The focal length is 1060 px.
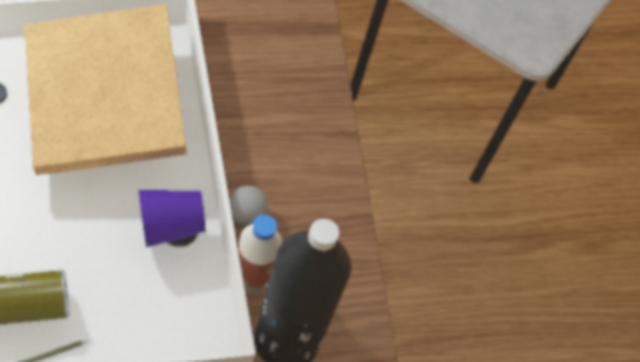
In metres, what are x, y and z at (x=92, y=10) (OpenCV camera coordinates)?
(-0.345, -0.260, 1.610)

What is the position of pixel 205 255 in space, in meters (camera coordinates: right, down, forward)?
(-0.159, 0.103, 1.469)

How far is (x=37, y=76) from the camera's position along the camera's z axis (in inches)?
58.52

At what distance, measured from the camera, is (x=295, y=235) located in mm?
1225

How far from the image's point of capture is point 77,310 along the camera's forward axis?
139.5 cm

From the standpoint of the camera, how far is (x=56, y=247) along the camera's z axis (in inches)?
56.64

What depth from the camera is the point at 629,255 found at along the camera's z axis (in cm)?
271.1

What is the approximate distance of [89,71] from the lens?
1.493 metres

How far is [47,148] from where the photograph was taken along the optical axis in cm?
143.0

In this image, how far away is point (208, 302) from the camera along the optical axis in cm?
143.3

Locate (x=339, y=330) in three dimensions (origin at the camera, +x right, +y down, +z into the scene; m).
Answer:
(0.026, 0.203, 1.446)

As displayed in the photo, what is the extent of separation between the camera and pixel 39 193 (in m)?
1.478

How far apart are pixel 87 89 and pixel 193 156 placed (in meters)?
0.183
